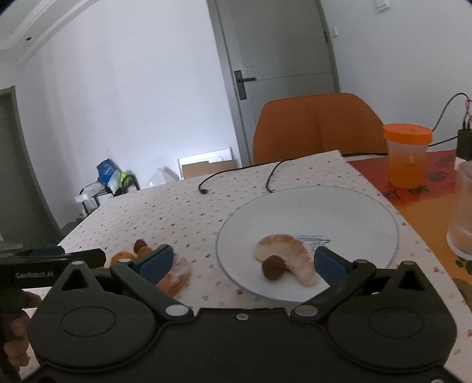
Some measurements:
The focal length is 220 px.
1. Turned a quarter turn clockwise, would the peeled pink wedge sit above the orange-lidded jar in the picture?
Yes
2. Suppose the wrist-camera picture is spun 180 degrees. Of the peeled pink wedge or the orange-lidded jar, which ends up closer to the image's top?
The peeled pink wedge
3. If a loop walks image rows from top to bottom, which of the orange-lidded jar or the peeled pink wedge does it hit last?
The peeled pink wedge
